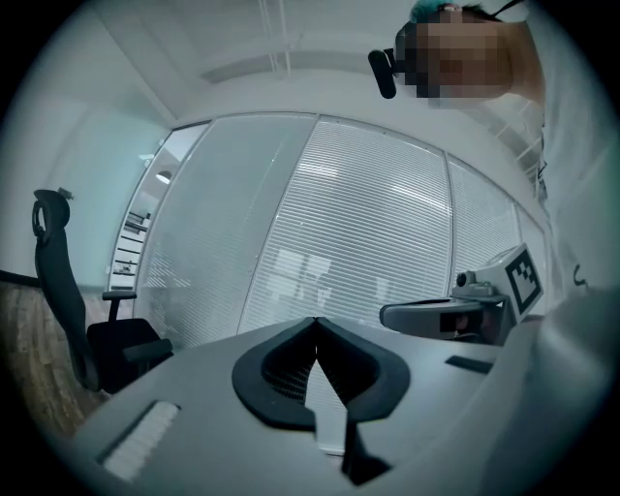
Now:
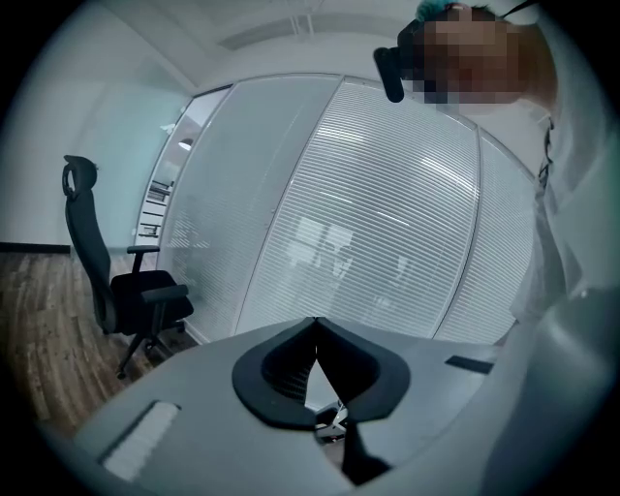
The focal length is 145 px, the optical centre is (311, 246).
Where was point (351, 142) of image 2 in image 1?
[329, 177]
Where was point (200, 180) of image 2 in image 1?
[175, 215]
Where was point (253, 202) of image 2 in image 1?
[233, 239]
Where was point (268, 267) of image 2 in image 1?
[255, 306]
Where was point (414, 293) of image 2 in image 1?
hidden
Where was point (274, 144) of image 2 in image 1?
[252, 178]
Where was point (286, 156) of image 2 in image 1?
[264, 190]
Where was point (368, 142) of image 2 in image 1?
[344, 176]
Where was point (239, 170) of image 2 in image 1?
[217, 204]
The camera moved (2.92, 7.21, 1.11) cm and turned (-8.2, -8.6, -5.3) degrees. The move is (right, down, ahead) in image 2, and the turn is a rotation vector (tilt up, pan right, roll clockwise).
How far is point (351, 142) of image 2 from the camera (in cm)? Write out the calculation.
In image 1: (329, 177)
Lens distortion: too large to triangulate
Estimated depth ≈ 73.6 cm
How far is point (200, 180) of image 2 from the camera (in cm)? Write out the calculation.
In image 1: (175, 215)
Lens distortion: too large to triangulate
Estimated depth ≈ 96.3 cm
